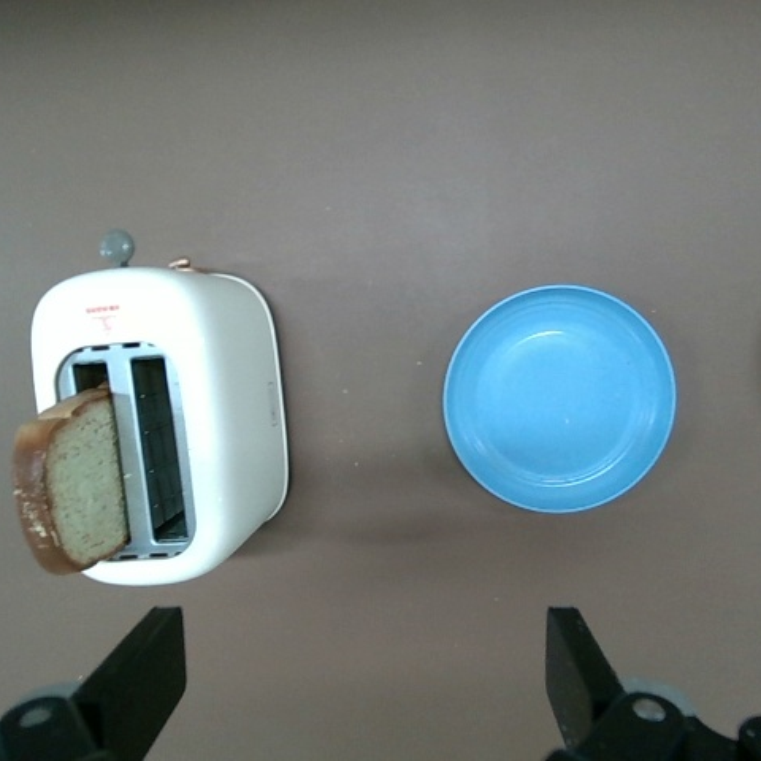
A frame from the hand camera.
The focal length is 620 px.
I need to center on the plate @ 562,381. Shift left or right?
Right
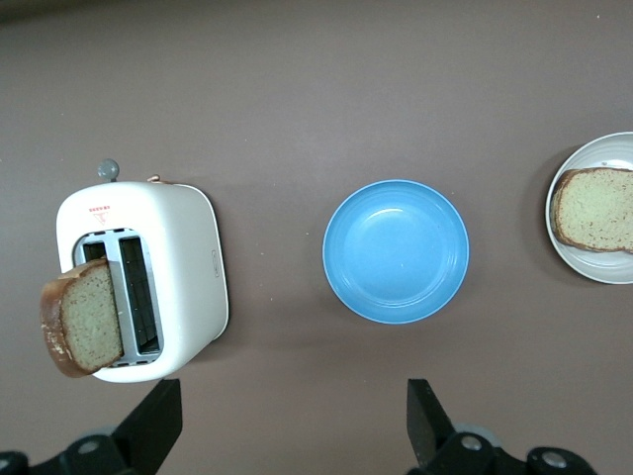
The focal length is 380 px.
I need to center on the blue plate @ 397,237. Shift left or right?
Right
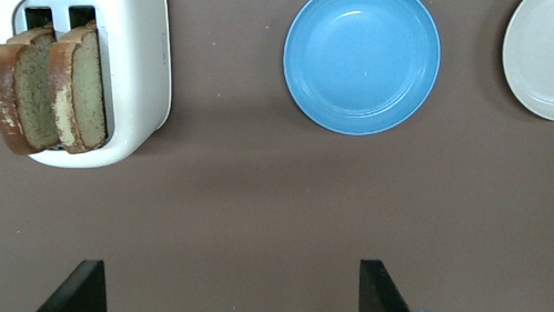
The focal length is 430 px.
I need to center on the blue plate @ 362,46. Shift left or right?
Right
